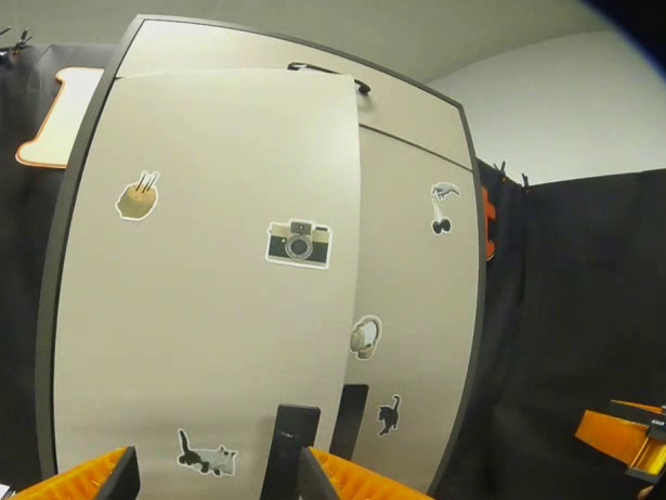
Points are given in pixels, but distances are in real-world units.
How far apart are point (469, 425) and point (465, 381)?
2.235 feet

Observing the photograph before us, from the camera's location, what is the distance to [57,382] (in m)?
0.185

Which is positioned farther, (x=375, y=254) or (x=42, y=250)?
(x=42, y=250)

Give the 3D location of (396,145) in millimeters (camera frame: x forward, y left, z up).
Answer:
(428, -90, 151)

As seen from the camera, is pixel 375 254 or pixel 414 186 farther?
pixel 414 186

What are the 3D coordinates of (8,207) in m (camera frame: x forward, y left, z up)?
(0.408, 0.552, 0.117)

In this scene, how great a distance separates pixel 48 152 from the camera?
1.476 feet

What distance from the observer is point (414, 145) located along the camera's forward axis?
44.7 centimetres

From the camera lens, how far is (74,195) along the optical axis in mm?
231

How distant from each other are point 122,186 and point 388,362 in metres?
0.323

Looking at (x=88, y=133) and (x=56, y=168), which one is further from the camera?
(x=56, y=168)

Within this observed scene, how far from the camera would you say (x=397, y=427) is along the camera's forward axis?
347 millimetres

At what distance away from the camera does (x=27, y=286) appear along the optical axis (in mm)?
415

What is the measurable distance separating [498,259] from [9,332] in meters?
1.287

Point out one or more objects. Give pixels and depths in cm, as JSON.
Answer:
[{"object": "cabinet", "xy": [399, 111], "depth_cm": 44.7}]

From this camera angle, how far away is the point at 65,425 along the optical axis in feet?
0.581

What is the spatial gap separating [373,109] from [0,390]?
2.610ft

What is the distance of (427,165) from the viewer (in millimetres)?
444
